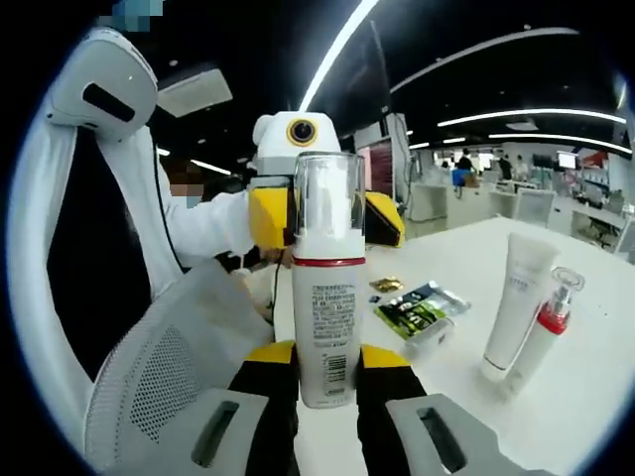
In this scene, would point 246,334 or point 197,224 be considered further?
point 246,334

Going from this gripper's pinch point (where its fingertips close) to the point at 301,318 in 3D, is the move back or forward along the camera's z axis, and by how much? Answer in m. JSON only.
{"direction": "back", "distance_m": 0.045}

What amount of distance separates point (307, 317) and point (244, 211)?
242 millimetres

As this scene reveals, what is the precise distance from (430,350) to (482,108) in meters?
5.39

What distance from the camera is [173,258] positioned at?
8.94 inches

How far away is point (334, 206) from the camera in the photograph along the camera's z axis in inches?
3.08

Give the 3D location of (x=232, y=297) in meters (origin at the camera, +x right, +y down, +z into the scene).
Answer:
(-0.164, 0.085, 0.319)

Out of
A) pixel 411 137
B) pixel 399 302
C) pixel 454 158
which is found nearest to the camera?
pixel 399 302

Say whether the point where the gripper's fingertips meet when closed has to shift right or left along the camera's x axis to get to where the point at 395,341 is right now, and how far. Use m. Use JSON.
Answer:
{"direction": "right", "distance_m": 0.092}

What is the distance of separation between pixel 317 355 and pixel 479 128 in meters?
5.96

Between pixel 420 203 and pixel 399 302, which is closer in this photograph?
pixel 399 302

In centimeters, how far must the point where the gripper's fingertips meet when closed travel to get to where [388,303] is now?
29.0

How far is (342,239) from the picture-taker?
8.0 cm

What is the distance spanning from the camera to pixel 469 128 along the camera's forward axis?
12.270ft

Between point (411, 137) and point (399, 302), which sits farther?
point (411, 137)

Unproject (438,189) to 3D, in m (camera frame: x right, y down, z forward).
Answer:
(1.942, -1.039, 3.320)

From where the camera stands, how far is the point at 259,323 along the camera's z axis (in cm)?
34.6

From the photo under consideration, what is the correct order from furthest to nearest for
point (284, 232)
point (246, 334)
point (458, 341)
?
1. point (246, 334)
2. point (458, 341)
3. point (284, 232)

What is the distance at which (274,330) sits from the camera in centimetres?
37.0

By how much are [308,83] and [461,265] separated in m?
3.23

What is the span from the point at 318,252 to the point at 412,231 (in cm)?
338.8

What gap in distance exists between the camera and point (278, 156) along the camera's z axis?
16.8 cm

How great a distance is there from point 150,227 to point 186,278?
87mm

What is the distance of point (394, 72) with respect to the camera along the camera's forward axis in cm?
239.4

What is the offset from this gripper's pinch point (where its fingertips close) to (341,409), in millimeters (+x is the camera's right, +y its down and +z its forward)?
(3, 139, 70)

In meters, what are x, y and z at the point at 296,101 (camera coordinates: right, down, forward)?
(-0.580, -2.498, 2.919)

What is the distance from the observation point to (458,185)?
96.02 inches
